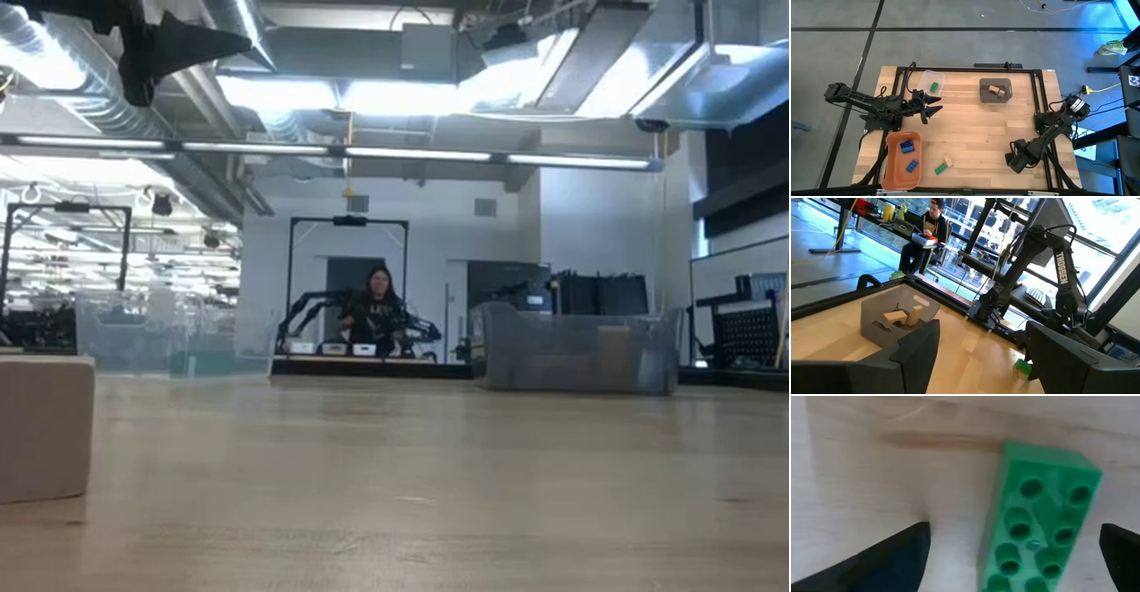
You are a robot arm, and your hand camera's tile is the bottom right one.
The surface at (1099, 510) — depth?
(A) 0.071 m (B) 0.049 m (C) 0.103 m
(C)
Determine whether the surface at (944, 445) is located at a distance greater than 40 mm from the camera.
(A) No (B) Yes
(B)
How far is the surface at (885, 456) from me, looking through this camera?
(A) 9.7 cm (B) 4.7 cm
(A)
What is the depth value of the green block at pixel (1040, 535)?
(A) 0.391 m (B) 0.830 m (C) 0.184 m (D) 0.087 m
(D)
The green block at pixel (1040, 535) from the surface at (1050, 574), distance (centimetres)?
1.8 cm.
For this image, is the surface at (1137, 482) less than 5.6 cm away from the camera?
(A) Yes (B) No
(B)
